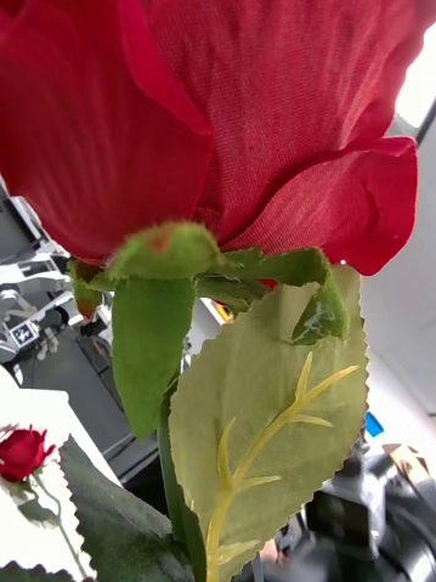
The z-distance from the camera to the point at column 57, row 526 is 0.705 meters.
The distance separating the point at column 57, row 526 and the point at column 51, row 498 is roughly 0.056 meters.
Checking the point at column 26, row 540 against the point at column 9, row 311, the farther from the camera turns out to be the point at column 9, row 311.
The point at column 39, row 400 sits 0.689 meters from the camera.
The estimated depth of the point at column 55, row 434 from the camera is 0.779 meters.
